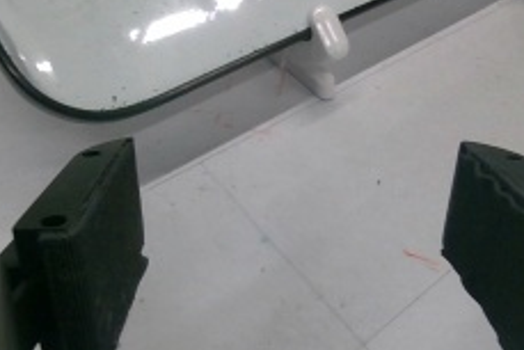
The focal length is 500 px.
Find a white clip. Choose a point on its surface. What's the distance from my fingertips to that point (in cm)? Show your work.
Where the fingertips would meet: pixel (287, 200), depth ≈ 10.8 cm
White clip: pixel (307, 58), depth ≈ 21.5 cm
Ahead = object depth - fingertip depth = 21.5 - 10.8 = 10.7 cm
Right of the fingertips ≈ 1.3 cm
Down from the fingertips ≈ -6.6 cm
Total distance = √(ahead² + right² + down²) = √(10.7² + 1.3² + (-6.6)²) = 12.6 cm
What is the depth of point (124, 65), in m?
0.17
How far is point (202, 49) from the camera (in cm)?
18.1
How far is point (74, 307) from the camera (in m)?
0.08
